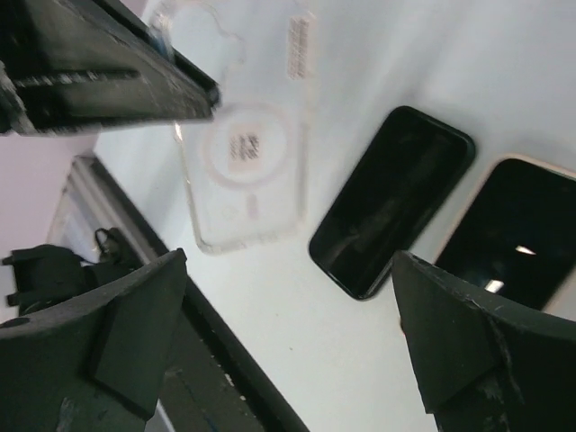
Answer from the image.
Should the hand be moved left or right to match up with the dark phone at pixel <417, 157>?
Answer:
right
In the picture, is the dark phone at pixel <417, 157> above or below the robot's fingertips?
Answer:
above
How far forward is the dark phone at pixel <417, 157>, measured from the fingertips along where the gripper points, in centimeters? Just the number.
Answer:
12.3
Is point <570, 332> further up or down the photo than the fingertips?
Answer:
down
